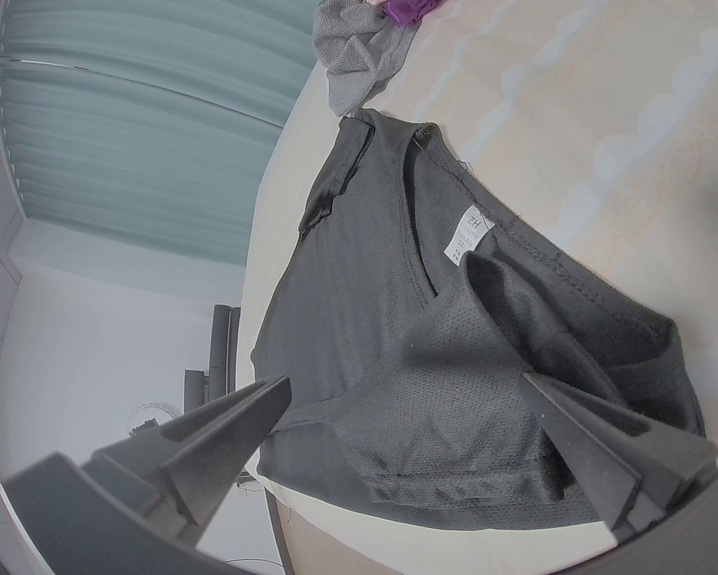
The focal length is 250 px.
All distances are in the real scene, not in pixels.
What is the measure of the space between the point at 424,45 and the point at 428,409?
0.311 meters

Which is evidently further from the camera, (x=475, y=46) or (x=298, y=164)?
(x=298, y=164)

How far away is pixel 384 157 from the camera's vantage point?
0.622ft

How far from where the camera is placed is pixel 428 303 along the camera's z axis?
0.446 ft

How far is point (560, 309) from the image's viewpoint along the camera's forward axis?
0.257 feet

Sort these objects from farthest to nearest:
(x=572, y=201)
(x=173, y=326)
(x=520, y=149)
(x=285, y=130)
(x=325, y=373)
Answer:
1. (x=173, y=326)
2. (x=285, y=130)
3. (x=325, y=373)
4. (x=520, y=149)
5. (x=572, y=201)

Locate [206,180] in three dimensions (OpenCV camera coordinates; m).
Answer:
(-1.181, -0.767, 1.678)

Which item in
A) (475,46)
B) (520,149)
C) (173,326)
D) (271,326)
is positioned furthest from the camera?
(173,326)

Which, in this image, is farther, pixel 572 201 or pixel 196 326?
pixel 196 326

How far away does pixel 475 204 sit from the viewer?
11.8 centimetres

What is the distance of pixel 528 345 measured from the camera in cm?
8.5

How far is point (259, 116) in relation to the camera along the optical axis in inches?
51.60

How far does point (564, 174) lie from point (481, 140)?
58 millimetres

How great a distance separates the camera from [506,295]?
96 millimetres

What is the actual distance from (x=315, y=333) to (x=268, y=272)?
0.362m

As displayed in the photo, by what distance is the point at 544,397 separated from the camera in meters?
0.064

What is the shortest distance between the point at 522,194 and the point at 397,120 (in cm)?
14.5

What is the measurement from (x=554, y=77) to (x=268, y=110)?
1.684 m

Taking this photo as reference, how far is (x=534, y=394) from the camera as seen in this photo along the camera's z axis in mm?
71

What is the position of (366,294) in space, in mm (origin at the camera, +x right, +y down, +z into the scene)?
(6, 5, 196)

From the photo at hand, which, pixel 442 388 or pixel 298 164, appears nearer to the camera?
pixel 442 388

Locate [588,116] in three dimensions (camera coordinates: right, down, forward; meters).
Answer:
(0.098, -0.073, 0.065)

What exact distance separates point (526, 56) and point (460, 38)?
8.5 cm
